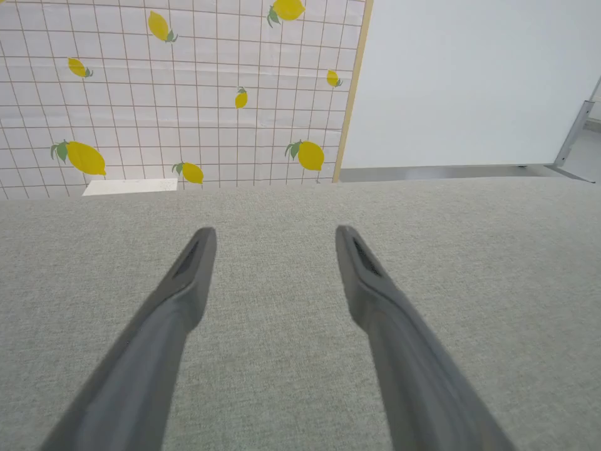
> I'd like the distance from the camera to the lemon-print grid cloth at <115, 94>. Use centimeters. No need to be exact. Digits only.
65
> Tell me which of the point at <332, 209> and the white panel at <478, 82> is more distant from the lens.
white panel at <478, 82>
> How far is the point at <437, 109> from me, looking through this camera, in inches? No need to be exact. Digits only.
45
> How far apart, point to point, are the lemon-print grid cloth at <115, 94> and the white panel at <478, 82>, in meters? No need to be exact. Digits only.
1.17
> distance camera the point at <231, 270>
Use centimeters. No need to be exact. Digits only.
22
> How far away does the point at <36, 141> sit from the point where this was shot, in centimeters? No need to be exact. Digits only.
65
